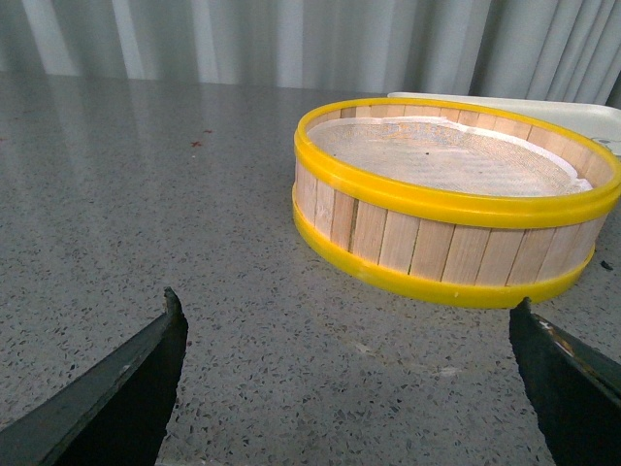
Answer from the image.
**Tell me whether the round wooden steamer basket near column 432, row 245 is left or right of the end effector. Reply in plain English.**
Relative to my fingers, the round wooden steamer basket near column 432, row 245 is on my right.

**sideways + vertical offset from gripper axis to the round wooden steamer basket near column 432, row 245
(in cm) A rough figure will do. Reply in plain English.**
In the gripper's own frame, pointing the fingers straight at the round wooden steamer basket near column 432, row 245 calls for a shift of 6cm right and 4cm down.

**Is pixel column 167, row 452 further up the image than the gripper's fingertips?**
No.

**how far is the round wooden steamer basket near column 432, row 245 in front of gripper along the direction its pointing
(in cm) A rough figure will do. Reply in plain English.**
The forward offset of the round wooden steamer basket near column 432, row 245 from the gripper's fingertips along the tool axis is 10cm.

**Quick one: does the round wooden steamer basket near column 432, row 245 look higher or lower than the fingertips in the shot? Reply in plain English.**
The round wooden steamer basket near column 432, row 245 is higher in the shot.

